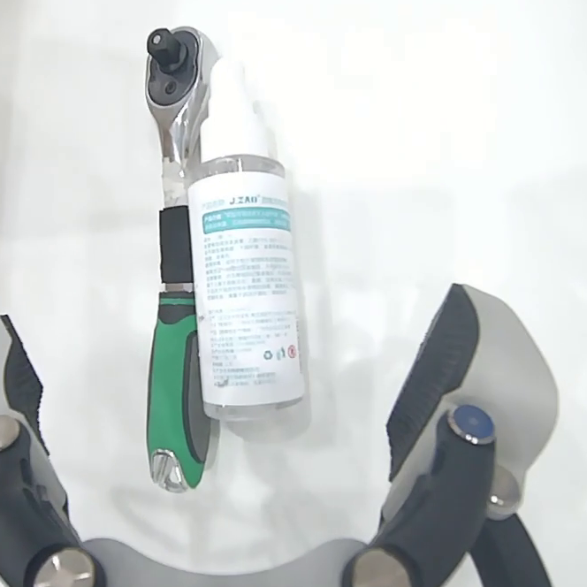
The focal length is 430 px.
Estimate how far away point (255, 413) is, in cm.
16.0
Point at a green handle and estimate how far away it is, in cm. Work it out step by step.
Position in the image: (175, 414)
Edges: (178, 292), (178, 490)
Size in pixels = 490 - 292 = 198 px
Actual size ≈ 8.4 cm
Distance from the camera = focal length · actual size / size in pixels = 430 · 8.4 / 198 = 18.2 cm
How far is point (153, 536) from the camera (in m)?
0.207
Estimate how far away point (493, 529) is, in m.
0.076
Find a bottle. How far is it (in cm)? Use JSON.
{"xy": [239, 190], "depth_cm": 15.7}
